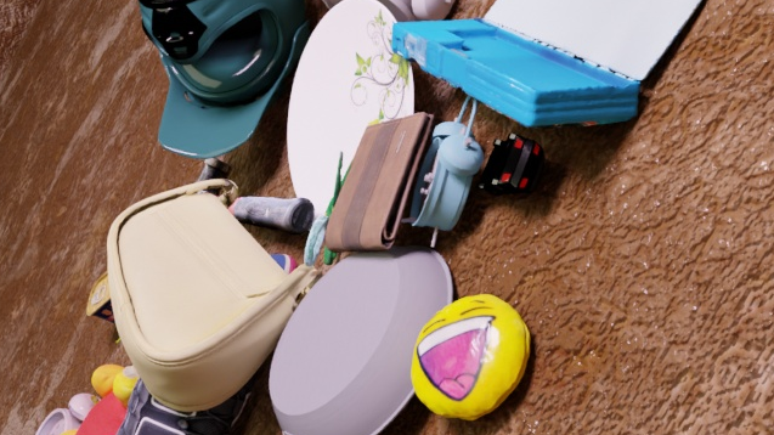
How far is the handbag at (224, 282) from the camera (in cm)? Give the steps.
Endpoints: (119, 213), (264, 362)
True span ≈ 19.3 cm
Apparent span = sqrt((264 - 119)^2 + (362 - 213)^2) = 208 px
Focal length ≈ 1110 px
Distance = focal length * true span / apparent span = 1110 * 19.3 / 208 = 103.0 cm
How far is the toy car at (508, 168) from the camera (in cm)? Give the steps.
Endpoints: (518, 134), (494, 194)
True span ≈ 4.9 cm
Apparent span = sqrt((518 - 494)^2 + (194 - 134)^2) = 65 px
Distance = focal length * true span / apparent span = 1110 * 4.9 / 65 = 83.7 cm
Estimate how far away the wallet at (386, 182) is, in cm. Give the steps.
Endpoints: (401, 117), (354, 251)
True span ≈ 11.9 cm
Apparent span = sqrt((401 - 354)^2 + (251 - 117)^2) = 142 px
Distance = focal length * true span / apparent span = 1110 * 11.9 / 142 = 93.0 cm
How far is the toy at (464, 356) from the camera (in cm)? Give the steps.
Endpoints: (471, 295), (471, 420)
True span ≈ 8.9 cm
Apparent span = 420 - 295 = 125 px
Distance = focal length * true span / apparent span = 1110 * 8.9 / 125 = 79.0 cm
